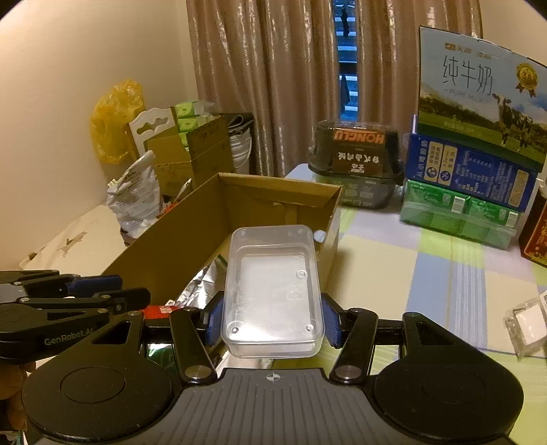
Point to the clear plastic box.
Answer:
(272, 291)

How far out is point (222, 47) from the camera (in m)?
1.36

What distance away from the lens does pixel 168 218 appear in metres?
0.33

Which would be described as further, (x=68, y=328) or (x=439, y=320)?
(x=439, y=320)

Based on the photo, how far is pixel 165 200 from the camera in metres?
1.15

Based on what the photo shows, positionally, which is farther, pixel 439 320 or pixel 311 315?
pixel 439 320

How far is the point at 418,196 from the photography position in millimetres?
429

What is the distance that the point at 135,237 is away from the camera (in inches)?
35.70

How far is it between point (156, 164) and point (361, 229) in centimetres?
99.3

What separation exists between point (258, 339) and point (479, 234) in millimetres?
511

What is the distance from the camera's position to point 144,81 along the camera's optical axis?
131.7 centimetres

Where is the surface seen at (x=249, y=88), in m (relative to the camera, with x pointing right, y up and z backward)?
(-0.149, 0.933, -1.410)

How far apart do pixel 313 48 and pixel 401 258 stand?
1.32 m

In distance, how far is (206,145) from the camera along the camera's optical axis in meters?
1.13

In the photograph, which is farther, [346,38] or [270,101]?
[270,101]

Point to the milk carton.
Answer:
(479, 92)

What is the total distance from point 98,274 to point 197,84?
146.3 cm

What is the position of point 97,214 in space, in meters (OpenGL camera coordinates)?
(-1.021, 0.133, -1.235)

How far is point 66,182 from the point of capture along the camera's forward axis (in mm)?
1079
